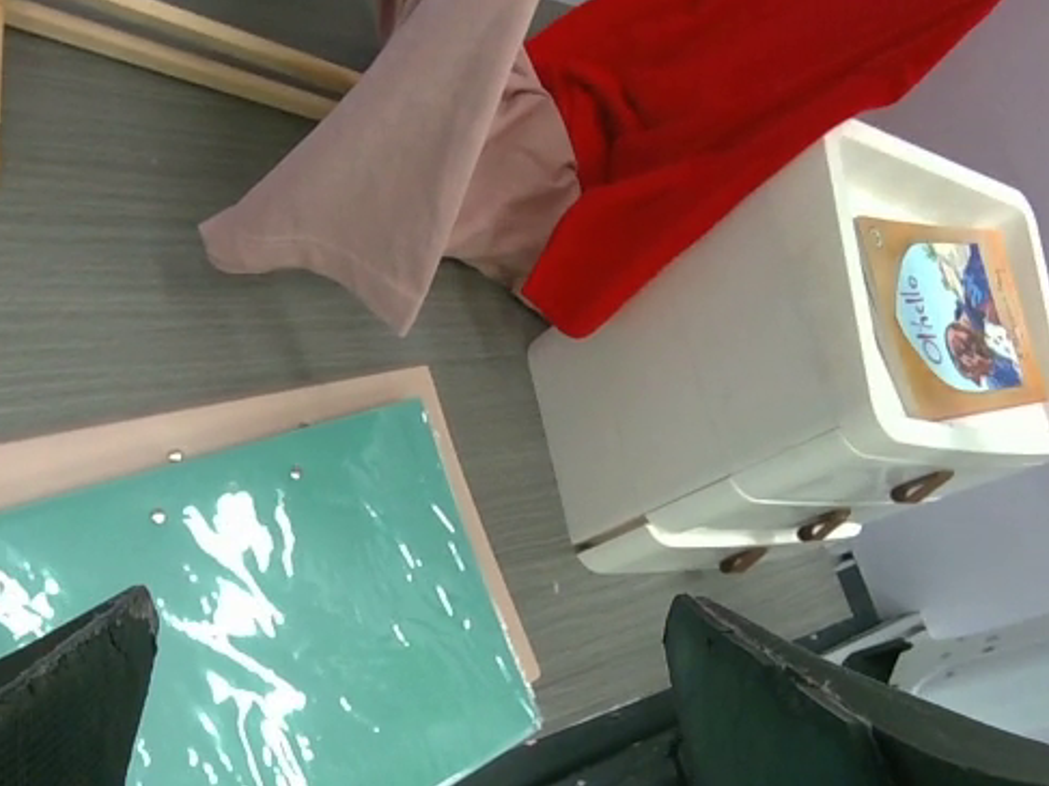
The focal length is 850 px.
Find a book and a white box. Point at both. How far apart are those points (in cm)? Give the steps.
Book: pixel (957, 345), depth ≈ 53.5 cm
White box: pixel (731, 405), depth ≈ 52.3 cm
Difference in the image plane ≈ 15.5 cm
Depth difference = 53.5 - 52.3 = 1.2 cm
Straight-line distance = √(difference in the image plane² + depth difference²) = √(15.5² + 1.2²) = 15.5 cm
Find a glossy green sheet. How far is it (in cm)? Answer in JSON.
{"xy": [339, 679], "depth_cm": 49.5}
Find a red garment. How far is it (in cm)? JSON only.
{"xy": [688, 87], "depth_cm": 65.1}
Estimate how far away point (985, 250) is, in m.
0.59
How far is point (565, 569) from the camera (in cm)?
63.5
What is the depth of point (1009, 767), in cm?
7.1
